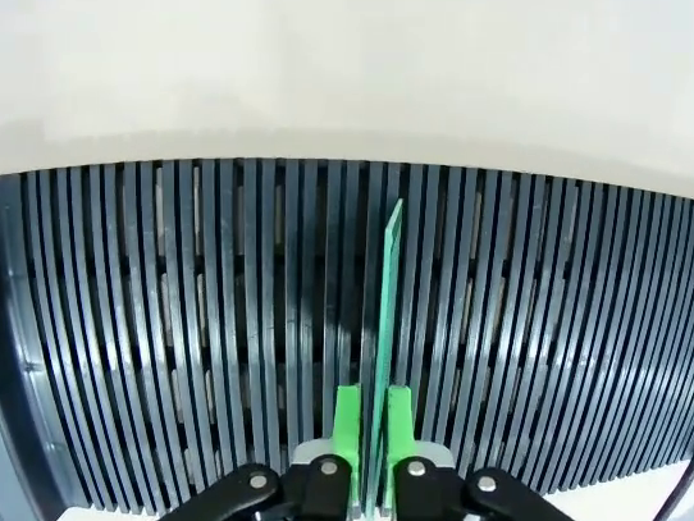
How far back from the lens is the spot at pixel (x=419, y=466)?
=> It's 10.1 centimetres away.
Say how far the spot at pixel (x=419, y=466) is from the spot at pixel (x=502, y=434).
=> That's roughly 13.5 centimetres.
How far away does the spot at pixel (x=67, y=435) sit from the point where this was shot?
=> About 18.8 centimetres from the camera.
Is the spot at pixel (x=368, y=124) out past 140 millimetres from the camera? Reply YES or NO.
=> YES
